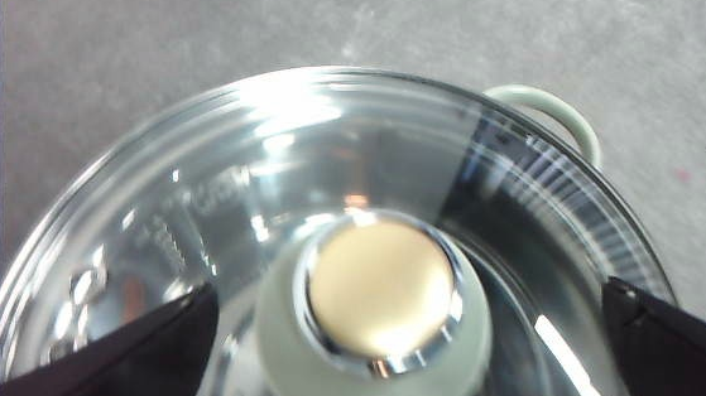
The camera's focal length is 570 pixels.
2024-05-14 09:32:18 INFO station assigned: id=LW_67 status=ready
Q1. sideways and vertical correction to aim the gripper at the knob at (376, 337)? [mm]
A1. 9 left, 17 down

Q2. How far is the lid at (376, 196) from the end effector fingertips? [mm]
A2. 153

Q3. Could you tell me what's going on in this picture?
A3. A close view from above shows a clear glass lid with a pale green and gold knob on a pot, resting on a grey surface, with dark gripper fingers at the lower edges.

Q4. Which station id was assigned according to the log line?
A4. LW_67

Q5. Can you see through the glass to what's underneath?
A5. Yes, it's transparent

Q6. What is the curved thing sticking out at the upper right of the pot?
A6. A pale green handle

Q7. Compute the distance along the gripper's forward axis from the finger tips to the knob at (376, 337). [mm]
A7. 9

